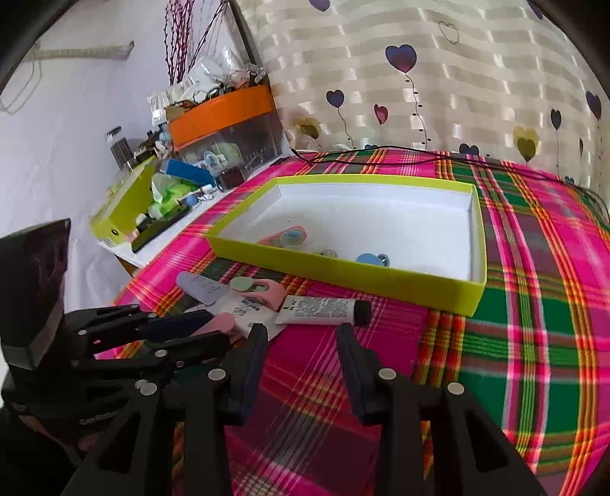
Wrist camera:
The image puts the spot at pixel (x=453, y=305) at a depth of 5.4 inches.
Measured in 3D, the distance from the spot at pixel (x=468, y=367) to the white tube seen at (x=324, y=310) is 4.2 inches.
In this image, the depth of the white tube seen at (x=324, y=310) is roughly 6.3 inches.
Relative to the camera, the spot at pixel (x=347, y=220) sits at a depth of 10.3 inches.
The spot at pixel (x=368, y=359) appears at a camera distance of 3.4 inches.
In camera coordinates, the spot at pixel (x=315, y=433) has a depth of 4.4 inches.
